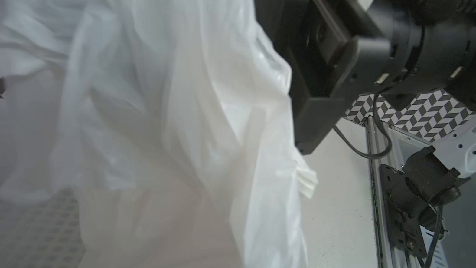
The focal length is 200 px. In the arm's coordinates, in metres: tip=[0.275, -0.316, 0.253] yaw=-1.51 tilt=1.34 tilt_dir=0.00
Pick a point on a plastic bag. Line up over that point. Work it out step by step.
Plastic bag: pixel (140, 64)
Going straight down, the gripper lands: below the picture
Offset right in the picture ≈ -0.049 m
Offset up in the picture ≈ 0.009 m
Picture right, in the arm's axes = (cos(yaw), sin(yaw)) = (cos(-1.51), sin(-1.51)) = (0.061, -0.998)
Picture up, in the arm's axes = (-sin(yaw), cos(yaw)) = (0.998, 0.061)
Move = offset right × picture right + offset up × picture up = -0.049 × (0.061, -0.998) + 0.009 × (0.998, 0.061) = (0.006, 0.049) m
New position = tip + move = (0.275, -0.316) + (0.006, 0.049) = (0.281, -0.267) m
Length of the move = √(0.006² + 0.049²) = 0.049 m
Lined up before moving (within 0.02 m)? 0.049 ≥ 0.02, so no
